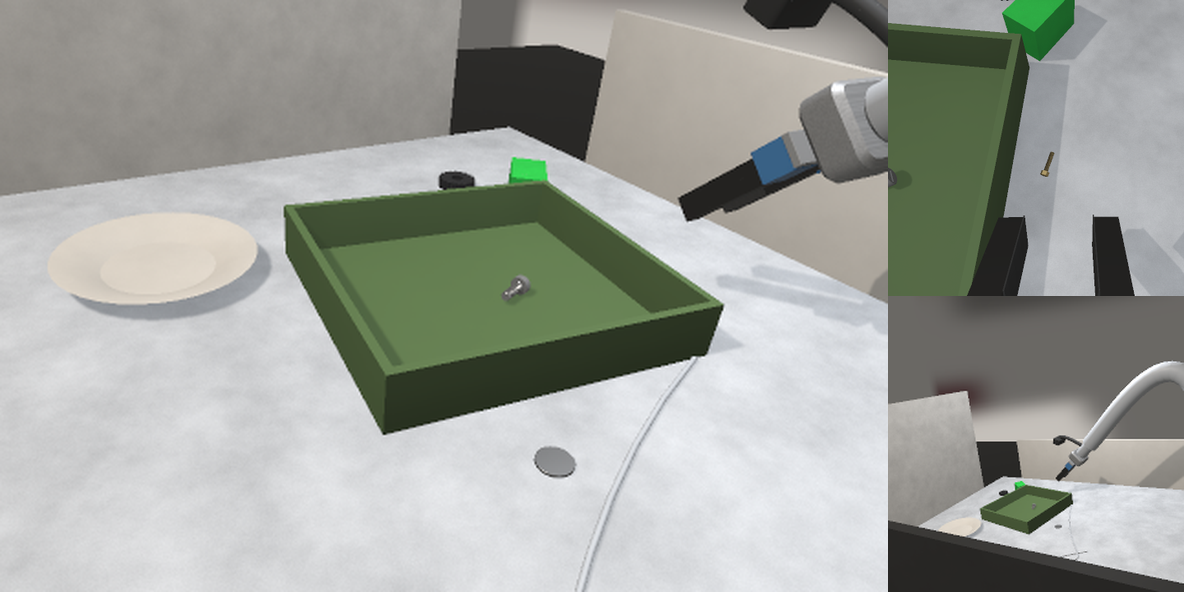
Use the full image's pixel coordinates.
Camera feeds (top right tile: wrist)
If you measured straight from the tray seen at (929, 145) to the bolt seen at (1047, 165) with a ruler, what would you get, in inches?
Close to 4.1 inches.
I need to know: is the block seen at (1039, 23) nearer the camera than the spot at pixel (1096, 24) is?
yes
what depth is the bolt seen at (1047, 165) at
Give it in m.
I'd estimate 0.224 meters.
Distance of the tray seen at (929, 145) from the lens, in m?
Depth: 0.247 meters.
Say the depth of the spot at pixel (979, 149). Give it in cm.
Maybe 24.0 centimeters.
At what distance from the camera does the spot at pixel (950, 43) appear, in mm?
About 243 millimeters from the camera.
